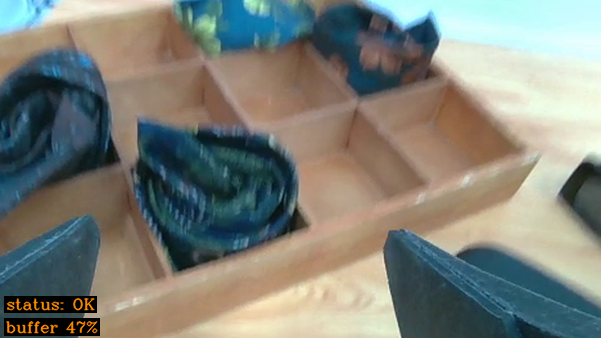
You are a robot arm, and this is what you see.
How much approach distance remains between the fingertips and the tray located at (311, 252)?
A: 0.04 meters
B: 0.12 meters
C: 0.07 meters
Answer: C: 0.07 meters
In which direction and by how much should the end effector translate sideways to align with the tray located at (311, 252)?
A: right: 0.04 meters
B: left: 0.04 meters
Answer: A: right: 0.04 meters
